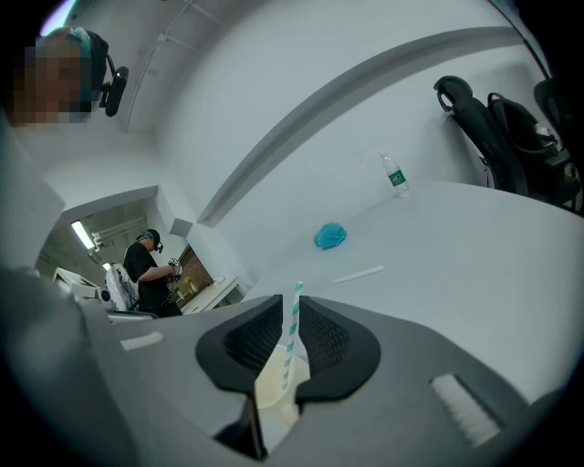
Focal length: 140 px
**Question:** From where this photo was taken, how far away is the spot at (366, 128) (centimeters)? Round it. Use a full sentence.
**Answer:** Along the camera's viewing axis, the spot at (366, 128) is 68 cm out.

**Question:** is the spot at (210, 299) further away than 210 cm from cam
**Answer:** no

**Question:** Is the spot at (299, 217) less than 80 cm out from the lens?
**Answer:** no

